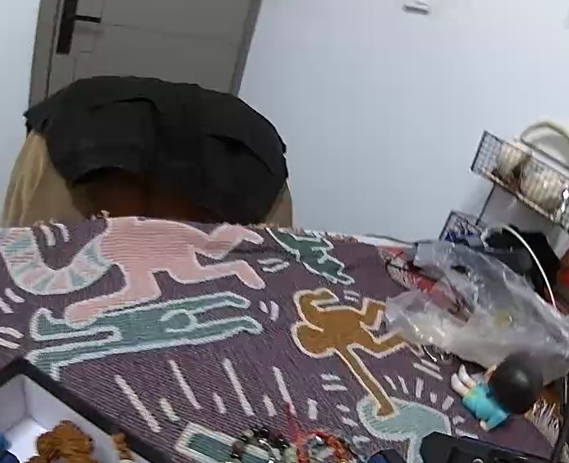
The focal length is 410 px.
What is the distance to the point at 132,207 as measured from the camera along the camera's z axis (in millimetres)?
678

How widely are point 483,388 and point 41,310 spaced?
467mm

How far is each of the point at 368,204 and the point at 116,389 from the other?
1080 millimetres

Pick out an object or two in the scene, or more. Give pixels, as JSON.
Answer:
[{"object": "red cord bracelet", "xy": [328, 458]}]

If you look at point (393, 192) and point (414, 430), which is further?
point (393, 192)

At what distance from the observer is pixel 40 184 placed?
553 mm

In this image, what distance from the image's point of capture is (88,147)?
0.570 m

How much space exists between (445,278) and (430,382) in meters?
0.150

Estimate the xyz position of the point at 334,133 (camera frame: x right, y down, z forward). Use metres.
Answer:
(0.177, -0.335, 1.366)

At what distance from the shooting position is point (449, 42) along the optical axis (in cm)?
99.5

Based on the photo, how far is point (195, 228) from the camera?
1.654 ft

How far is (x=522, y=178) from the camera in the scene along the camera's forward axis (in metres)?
0.763

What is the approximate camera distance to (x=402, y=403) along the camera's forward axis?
1.220 feet

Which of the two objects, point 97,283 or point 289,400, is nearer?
point 289,400

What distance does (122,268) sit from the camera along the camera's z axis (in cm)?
41.7

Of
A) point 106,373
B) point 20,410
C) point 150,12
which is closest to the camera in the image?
point 20,410

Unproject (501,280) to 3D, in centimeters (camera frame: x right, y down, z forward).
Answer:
(30.3, 4.7, 51.0)

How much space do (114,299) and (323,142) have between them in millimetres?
1151
